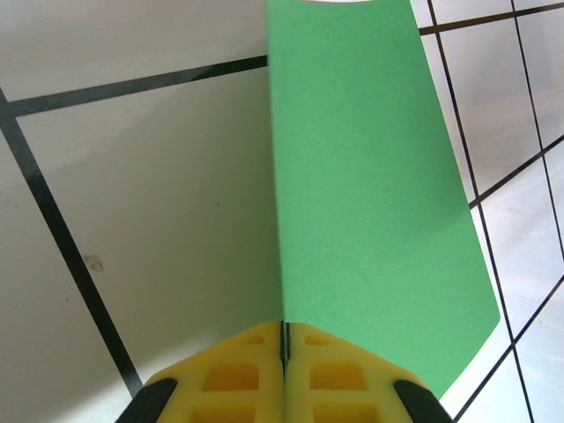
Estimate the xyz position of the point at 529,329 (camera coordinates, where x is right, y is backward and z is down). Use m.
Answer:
(0.171, -0.237, 0.079)

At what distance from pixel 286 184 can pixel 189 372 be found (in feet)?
0.265

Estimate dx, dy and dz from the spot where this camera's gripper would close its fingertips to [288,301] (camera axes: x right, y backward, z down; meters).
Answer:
(0.002, -0.037, -0.001)

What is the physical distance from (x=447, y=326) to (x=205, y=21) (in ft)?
0.603

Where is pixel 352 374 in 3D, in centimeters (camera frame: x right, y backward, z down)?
(1.4, -7.0, 3.2)

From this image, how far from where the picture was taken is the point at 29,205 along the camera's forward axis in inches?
3.52

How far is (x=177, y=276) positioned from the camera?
0.109 metres

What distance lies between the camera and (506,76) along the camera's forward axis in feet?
0.754

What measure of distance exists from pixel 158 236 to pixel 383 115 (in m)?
0.115

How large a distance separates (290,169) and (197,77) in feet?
0.150

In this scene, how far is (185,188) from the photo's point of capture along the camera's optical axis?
0.112 metres

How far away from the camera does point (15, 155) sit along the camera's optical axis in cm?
8.8

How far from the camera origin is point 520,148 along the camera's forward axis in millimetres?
238

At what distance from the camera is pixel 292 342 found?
7.8 centimetres

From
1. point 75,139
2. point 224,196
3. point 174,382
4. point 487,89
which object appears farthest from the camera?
point 487,89

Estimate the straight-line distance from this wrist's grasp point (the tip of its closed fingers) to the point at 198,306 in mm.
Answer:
34

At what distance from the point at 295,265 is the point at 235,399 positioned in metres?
0.077

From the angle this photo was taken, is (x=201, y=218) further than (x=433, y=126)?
No

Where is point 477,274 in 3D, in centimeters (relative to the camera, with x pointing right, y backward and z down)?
(11.6, -20.4, 3.6)

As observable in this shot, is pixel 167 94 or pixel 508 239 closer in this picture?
pixel 167 94

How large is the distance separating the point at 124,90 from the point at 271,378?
0.089m

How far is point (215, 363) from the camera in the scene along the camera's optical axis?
70 mm

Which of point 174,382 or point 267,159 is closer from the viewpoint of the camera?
point 174,382

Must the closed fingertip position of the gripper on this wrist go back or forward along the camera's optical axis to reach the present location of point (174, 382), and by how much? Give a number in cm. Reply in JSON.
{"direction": "back", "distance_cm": 3.1}

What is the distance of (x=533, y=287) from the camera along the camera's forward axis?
0.796 ft

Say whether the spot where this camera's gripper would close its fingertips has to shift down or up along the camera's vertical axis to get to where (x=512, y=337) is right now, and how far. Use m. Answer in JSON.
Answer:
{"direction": "down", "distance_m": 0.046}

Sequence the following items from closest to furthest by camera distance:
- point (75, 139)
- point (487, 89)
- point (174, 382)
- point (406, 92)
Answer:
point (174, 382)
point (75, 139)
point (406, 92)
point (487, 89)
